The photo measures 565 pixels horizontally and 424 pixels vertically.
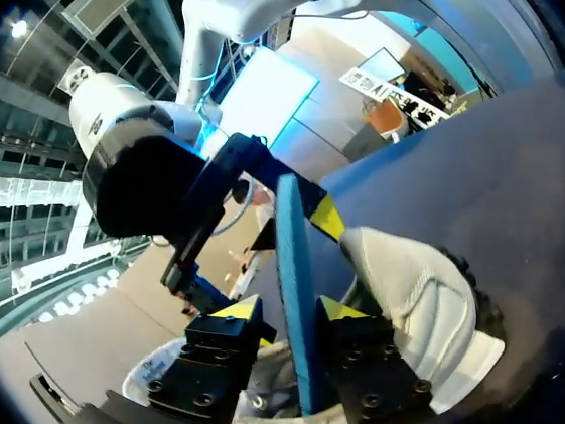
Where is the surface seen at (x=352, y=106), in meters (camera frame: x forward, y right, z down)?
(1.965, 0.733, -1.121)

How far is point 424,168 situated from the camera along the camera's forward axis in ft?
0.88

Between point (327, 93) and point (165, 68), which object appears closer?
point (327, 93)

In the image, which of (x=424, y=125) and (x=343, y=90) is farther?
(x=343, y=90)

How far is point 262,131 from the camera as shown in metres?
1.85

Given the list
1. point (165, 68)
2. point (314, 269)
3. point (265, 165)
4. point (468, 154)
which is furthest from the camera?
point (165, 68)

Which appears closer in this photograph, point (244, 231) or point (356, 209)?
point (356, 209)

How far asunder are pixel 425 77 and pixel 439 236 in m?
2.81

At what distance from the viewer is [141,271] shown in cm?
213.9

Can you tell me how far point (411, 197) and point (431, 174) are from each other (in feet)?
0.15

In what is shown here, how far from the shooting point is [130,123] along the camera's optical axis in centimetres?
8.8

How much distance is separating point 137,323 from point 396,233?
2442 millimetres

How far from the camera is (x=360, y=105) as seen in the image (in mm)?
1973

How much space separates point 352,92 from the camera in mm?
2010

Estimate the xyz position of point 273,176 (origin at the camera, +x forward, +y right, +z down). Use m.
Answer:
(0.145, -0.006, -0.024)

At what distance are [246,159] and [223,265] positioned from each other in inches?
95.83

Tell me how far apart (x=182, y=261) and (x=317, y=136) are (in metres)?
2.08

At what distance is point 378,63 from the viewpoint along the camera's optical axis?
177.0cm

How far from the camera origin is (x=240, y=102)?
5.742ft

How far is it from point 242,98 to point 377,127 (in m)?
1.21

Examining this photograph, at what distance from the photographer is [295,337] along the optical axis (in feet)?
0.24

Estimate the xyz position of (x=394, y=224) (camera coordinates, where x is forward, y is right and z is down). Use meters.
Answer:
(0.268, 0.155, 0.016)

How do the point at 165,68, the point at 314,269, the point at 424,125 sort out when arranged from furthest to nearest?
the point at 165,68
the point at 424,125
the point at 314,269
